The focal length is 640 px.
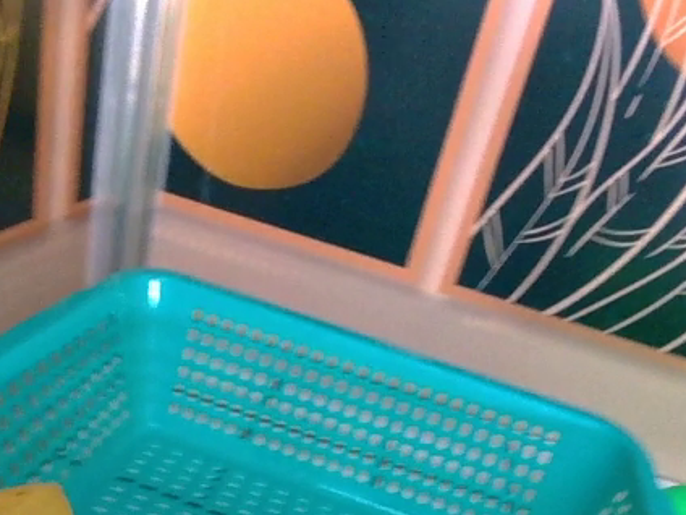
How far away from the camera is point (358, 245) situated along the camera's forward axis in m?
0.528

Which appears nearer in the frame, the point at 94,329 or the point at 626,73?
the point at 94,329

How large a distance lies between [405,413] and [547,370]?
174 mm

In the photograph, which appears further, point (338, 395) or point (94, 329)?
point (338, 395)

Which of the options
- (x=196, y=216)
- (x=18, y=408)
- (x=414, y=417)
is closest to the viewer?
(x=18, y=408)

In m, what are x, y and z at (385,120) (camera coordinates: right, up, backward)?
(0.033, 0.104, -0.492)

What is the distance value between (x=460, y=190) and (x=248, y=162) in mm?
172

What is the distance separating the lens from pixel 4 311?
0.450m

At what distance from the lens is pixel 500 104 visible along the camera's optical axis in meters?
0.468

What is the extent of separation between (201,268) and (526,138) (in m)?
0.294

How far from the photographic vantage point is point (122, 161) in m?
0.519

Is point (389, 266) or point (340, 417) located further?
point (389, 266)

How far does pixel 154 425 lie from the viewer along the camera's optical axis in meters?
0.435

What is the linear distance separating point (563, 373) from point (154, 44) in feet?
1.363

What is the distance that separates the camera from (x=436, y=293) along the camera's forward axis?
0.526 m

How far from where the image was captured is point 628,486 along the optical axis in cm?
35.0

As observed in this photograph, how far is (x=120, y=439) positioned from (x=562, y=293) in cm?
34.2

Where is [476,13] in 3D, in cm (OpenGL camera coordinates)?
(9.4, 17.2, -45.3)

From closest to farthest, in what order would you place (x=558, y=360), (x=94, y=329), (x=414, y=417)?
(x=94, y=329) → (x=414, y=417) → (x=558, y=360)

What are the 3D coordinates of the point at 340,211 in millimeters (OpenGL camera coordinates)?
(-1, 37, -523)

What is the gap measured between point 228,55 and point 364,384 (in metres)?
0.274

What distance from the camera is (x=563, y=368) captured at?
52.0cm

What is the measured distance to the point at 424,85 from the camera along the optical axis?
47.7cm
